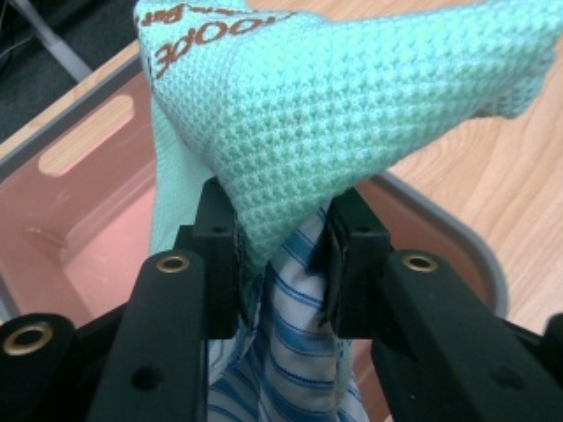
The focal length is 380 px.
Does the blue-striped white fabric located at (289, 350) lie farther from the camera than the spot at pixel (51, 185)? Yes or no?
no
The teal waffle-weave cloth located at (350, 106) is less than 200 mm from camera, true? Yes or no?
yes
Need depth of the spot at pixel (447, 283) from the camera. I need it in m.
0.072
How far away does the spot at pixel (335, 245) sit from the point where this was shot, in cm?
8.8
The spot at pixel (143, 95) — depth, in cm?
28.3
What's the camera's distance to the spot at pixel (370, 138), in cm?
7.8
